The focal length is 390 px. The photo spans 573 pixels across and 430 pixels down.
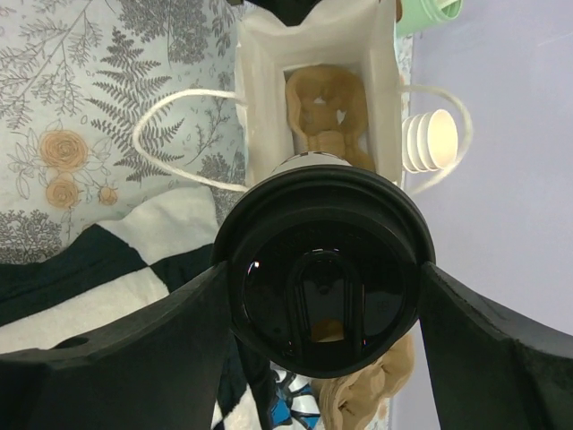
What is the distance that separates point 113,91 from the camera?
16.47 inches

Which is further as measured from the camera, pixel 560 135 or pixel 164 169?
pixel 560 135

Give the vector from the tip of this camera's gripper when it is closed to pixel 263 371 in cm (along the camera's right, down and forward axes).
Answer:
(-4.0, 16.3, 30.6)

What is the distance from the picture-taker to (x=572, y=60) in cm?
56.9

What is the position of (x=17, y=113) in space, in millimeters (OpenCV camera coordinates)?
(-238, -91, 370)

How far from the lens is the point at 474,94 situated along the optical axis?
0.69 m

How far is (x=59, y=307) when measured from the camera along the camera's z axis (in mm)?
290

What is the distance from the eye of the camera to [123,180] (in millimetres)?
428

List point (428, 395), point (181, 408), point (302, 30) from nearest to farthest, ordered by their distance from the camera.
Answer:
point (181, 408) < point (302, 30) < point (428, 395)

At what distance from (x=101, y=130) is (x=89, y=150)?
24mm

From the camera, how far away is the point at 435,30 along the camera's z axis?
761 millimetres

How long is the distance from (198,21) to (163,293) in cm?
32.8

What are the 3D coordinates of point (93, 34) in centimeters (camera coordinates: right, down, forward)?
(-19.0, -17.9, 40.5)

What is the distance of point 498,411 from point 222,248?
0.10 m

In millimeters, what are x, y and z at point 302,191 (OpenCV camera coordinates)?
(6, -8, 138)

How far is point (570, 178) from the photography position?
56.4 cm

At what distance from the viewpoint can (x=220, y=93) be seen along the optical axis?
0.47 meters

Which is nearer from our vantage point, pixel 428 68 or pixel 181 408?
pixel 181 408

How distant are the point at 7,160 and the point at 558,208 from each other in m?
0.71

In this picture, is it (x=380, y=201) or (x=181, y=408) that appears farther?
(x=380, y=201)

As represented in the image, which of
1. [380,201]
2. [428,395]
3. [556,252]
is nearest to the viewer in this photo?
[380,201]

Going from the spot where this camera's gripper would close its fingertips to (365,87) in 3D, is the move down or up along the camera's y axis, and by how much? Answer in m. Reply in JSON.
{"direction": "up", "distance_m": 0.129}

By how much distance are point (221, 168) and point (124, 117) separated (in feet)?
0.41

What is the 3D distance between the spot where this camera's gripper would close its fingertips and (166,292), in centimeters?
22.4

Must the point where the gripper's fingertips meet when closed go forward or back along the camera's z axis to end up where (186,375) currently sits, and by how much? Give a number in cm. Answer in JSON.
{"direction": "back", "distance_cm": 5.4}

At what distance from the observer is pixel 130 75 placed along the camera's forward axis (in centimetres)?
42.9
